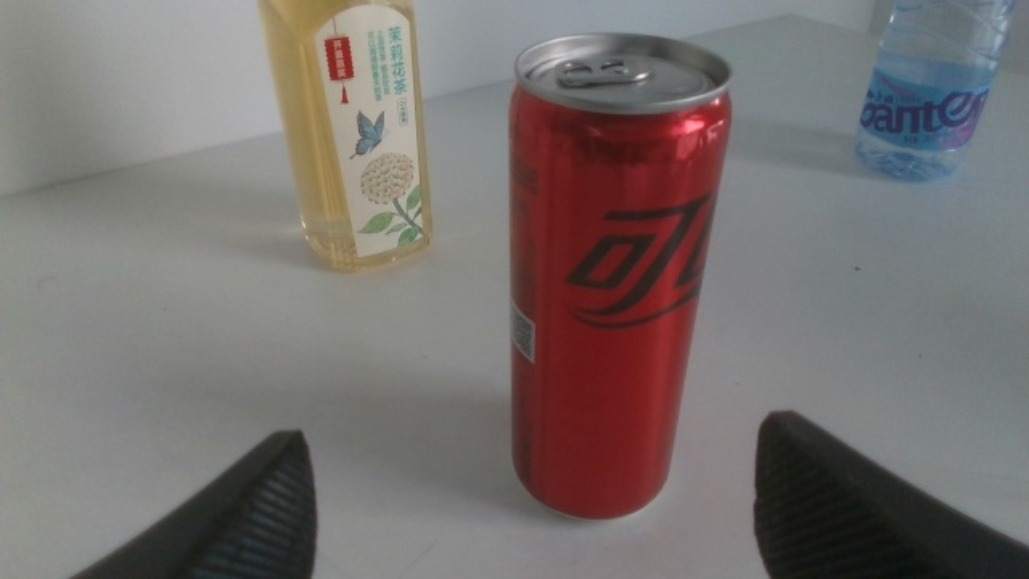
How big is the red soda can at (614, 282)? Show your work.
Actual size ≈ 15.4 cm
Endpoints: (608, 517), (622, 36)
Size in the image = √((622 - 608)² + (517 - 36)²) = 481 px
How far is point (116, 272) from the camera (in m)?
0.383
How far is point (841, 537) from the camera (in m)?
0.091
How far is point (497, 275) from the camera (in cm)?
38.6
